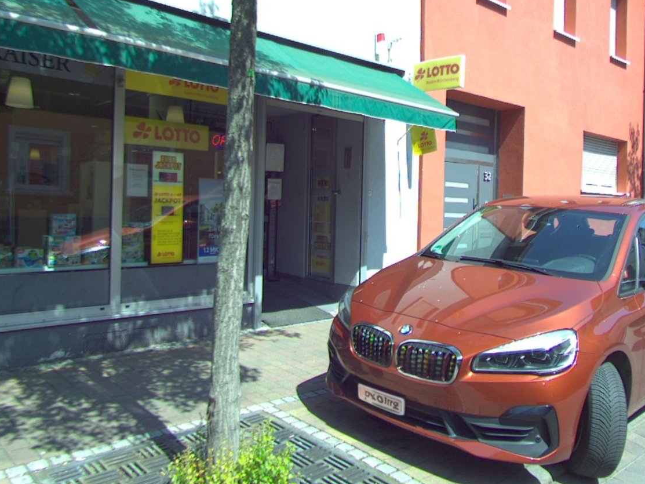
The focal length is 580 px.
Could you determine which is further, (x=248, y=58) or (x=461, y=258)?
(x=461, y=258)

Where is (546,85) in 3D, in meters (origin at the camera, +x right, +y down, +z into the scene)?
(4.11, -2.77, 10.51)

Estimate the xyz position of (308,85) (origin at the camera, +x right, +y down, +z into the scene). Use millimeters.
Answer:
(-138, -1400, 5263)

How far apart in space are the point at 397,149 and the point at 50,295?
490 cm

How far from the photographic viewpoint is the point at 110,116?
1089 centimetres

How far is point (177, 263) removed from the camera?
5.89 m

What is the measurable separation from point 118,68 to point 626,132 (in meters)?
12.4

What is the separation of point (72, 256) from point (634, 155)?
41.6 feet

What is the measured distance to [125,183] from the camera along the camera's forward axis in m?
7.11

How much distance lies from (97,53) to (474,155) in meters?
7.55

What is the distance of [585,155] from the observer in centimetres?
1162

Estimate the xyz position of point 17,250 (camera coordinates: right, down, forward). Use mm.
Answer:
(-2663, 67, 4971)

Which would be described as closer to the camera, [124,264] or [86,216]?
[86,216]

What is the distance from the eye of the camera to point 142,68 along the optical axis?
409 cm

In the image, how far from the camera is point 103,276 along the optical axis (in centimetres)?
531

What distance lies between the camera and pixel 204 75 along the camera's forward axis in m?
4.49

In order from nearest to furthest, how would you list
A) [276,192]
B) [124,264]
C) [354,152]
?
[124,264] < [354,152] < [276,192]

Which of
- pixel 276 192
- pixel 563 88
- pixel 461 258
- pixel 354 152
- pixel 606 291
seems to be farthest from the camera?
pixel 563 88

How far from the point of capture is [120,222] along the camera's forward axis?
23.2ft

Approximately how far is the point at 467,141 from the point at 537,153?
145 centimetres

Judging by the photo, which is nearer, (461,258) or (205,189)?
(461,258)

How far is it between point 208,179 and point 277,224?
2.12 meters

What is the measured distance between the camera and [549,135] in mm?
10660
